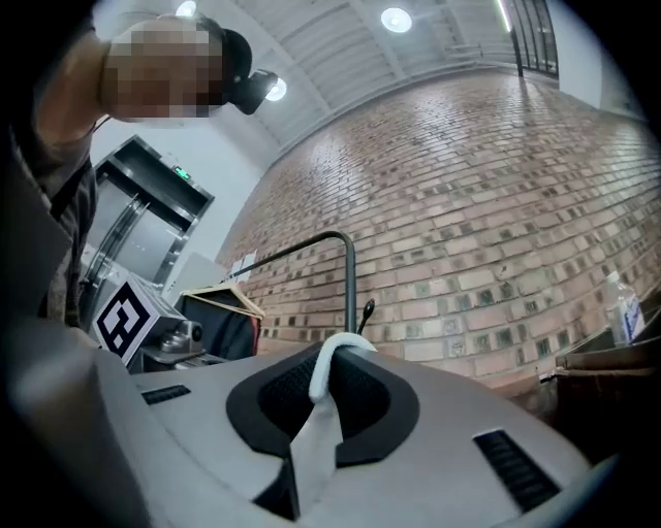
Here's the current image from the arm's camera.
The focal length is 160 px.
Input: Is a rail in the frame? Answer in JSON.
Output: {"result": true}
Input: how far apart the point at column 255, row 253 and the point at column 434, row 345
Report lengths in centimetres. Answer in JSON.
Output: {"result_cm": 136.6}
